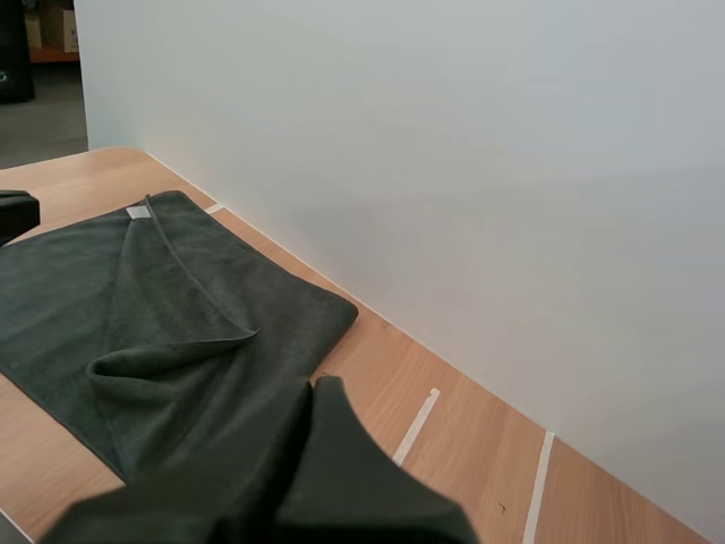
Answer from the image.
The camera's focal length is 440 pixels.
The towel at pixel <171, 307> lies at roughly 53 centimeters from the camera.
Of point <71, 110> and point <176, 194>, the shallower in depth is point <176, 194>.
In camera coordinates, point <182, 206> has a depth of 68 centimeters.
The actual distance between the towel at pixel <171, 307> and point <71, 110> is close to 208 centimeters.
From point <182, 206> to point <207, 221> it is 5 centimeters.
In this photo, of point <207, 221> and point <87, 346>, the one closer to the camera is point <87, 346>.
